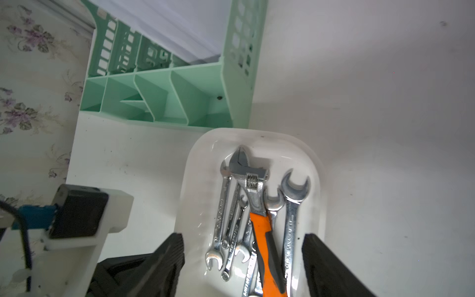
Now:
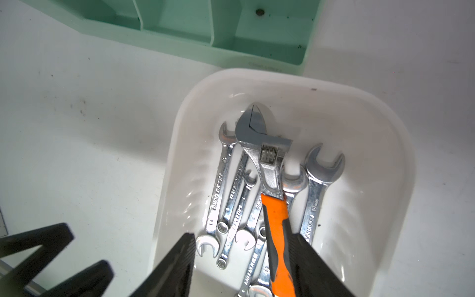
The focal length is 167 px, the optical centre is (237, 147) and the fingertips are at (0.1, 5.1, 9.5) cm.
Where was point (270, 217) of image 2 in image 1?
[256, 231]
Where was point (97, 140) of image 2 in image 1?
[137, 187]
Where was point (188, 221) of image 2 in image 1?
[199, 238]
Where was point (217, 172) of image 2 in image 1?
[219, 198]
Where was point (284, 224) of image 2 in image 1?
[267, 236]
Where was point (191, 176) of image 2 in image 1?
[199, 201]
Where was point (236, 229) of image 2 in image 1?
[235, 244]
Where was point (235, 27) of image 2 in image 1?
[207, 108]
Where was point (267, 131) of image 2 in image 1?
[250, 164]
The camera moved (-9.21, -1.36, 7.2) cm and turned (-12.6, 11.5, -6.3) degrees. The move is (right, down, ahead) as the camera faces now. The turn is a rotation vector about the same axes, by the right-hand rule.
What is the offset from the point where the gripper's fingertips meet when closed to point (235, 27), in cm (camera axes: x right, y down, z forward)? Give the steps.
Match in image 1: (207, 108)
Lens distortion: small
Without the rotation = (207, 108) rotated by (12.6, -11.5, 6.3) degrees = (174, 57)
Parallax in x = 174 - 235 = -61 px
Pixels from centre = 174 - 237 = -63 px
Depth = (focal length * move right - pixels from centre * move ahead) / parallax = (167 * (-9.21) - (-63) * 7.2) / (-61) = (-1538.07 - (-453.6)) / (-61) = -1084.47 / (-61) = 17.8 cm
Right of the camera ~ -0.2 cm
Down from the camera ~ -12.0 cm
From the fingertips = (right, down, depth) - fingertips = (-0.2, -12.0, 17.8) - (0.1, 5.1, 9.5) = (-0.3, -17.1, 8.3) cm
If I closed now, would that point be between the fingertips? no
